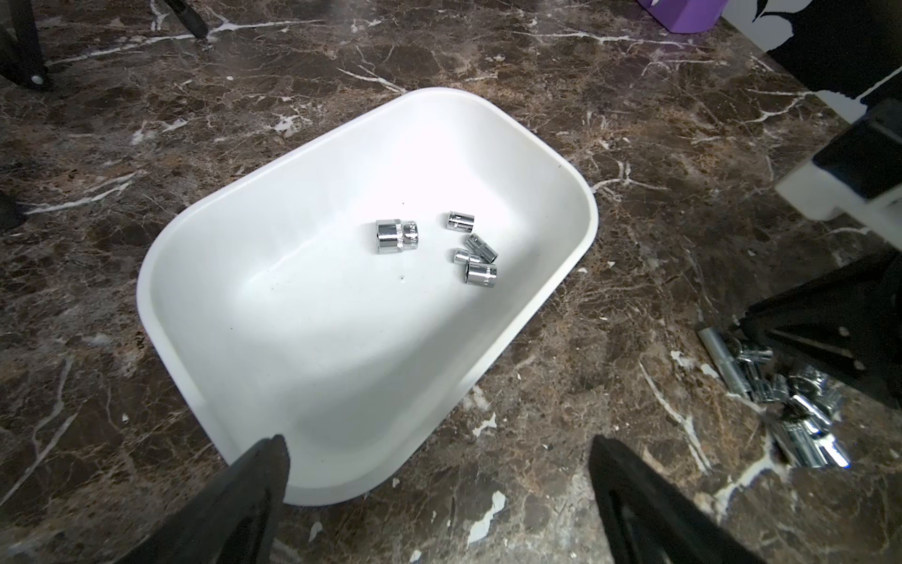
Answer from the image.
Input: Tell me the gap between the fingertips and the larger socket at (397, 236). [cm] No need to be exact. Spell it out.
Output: Sixteen centimetres.
